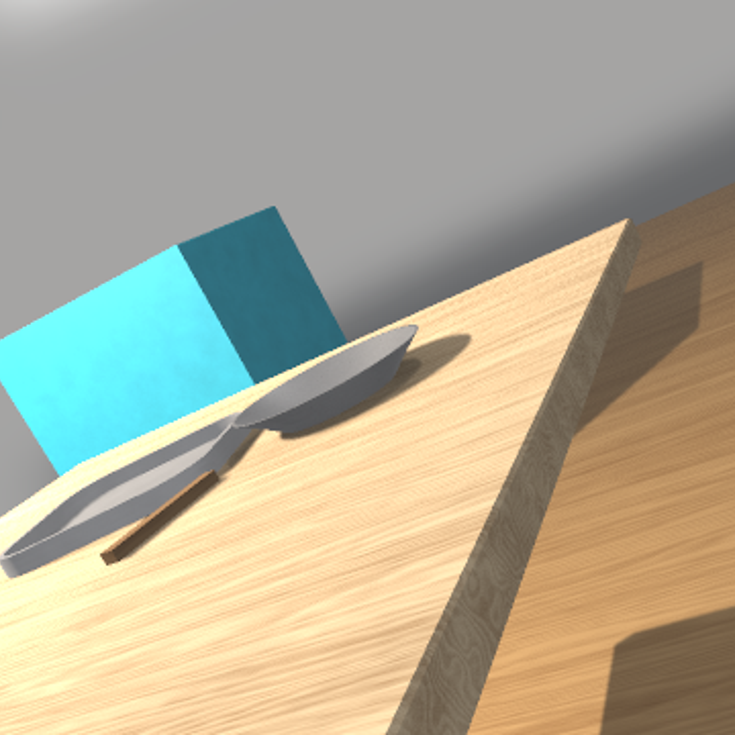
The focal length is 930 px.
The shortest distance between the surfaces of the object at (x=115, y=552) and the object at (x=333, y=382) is 3.8 centimeters.
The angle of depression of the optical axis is 9°.
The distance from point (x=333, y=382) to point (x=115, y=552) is 25.6 centimeters.
